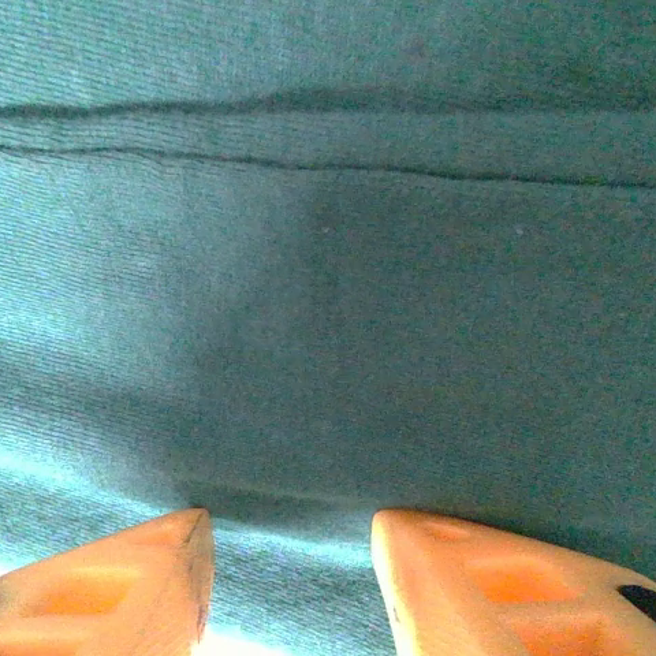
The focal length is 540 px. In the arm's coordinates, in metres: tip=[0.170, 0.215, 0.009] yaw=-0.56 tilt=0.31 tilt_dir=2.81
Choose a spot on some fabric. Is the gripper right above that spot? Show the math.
Fabric: pixel (294, 269)
Spot straight below the gripper: (303, 530)
Gap right in the image ≈ -0.001 m
Gap up in the image ≈ 0.047 m
Image right, in the arm's axes = (cos(yaw), sin(yaw)) = (cos(-0.56), sin(-0.56)) = (0.847, -0.531)
Image up, in the arm's axes = (-sin(yaw), cos(yaw)) = (0.531, 0.847)
Move = gap right · image right + gap up · image up = -0.001 · (0.847, -0.531) + 0.047 · (0.531, 0.847) = (0.024, 0.040) m
New position = tip + move = (0.170, 0.215) + (0.024, 0.040) = (0.194, 0.255) m
Length of the move = √(0.024² + 0.040²) = 0.047 m
Lined up (within 0.02 m)? 0.047 ≥ 0.02, so no
